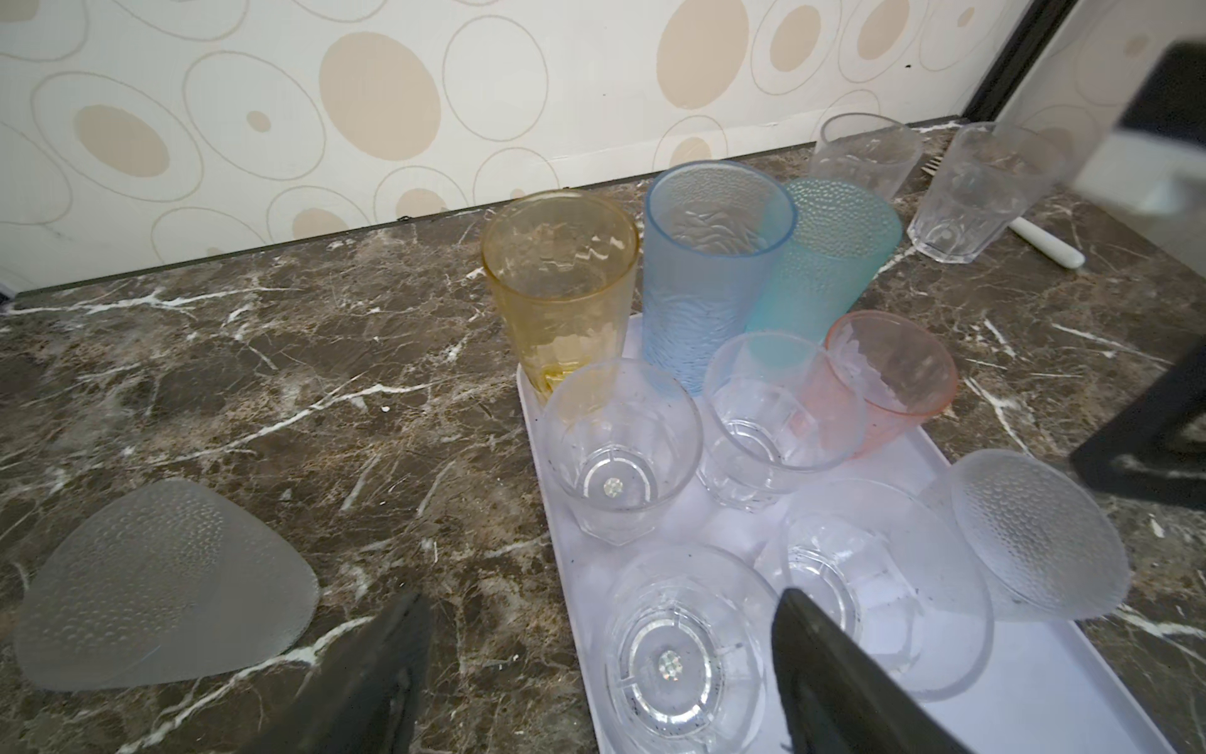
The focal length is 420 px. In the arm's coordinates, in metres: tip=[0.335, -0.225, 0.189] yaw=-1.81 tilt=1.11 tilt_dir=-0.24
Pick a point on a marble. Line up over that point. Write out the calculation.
Marble: at (303, 375)
Going straight down, the gripper lands at: (592, 678)
Gap right in the image ≈ -0.240 m
Gap up in the image ≈ 0.200 m
Image right, in the arm's axes = (cos(yaw), sin(yaw)) = (cos(-1.81), sin(-1.81)) = (-0.237, -0.972)
Image up, in the arm's axes = (-sin(yaw), cos(yaw)) = (0.972, -0.237)
Move = gap right · image right + gap up · image up = -0.240 · (-0.237, -0.972) + 0.200 · (0.972, -0.237) = (0.251, 0.186) m
Target = tip + move = (0.335, -0.225) + (0.251, 0.186) = (0.586, -0.039) m
Distance to move = √(0.251² + 0.186²) = 0.312 m
Lined up before the move (within 0.02 m)? 0.312 ≥ 0.02, so no
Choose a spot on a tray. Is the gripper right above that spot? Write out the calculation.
Tray: at (1049, 700)
Going straight down, the gripper lands at: (592, 678)
Gap right in the image ≈ 0.246 m
Gap up in the image ≈ -0.012 m
Image right, in the arm's axes = (cos(yaw), sin(yaw)) = (cos(-1.81), sin(-1.81)) = (-0.237, -0.972)
Image up, in the arm's axes = (-sin(yaw), cos(yaw)) = (0.972, -0.237)
Move = gap right · image right + gap up · image up = 0.246 · (-0.237, -0.972) + (-0.012) · (0.972, -0.237) = (-0.070, -0.236) m
Target = tip + move = (0.335, -0.225) + (-0.070, -0.236) = (0.265, -0.461) m
Distance to move = √((-0.070)² + (-0.236)²) = 0.246 m
Lined up (within 0.02 m)? 0.246 ≥ 0.02, so no
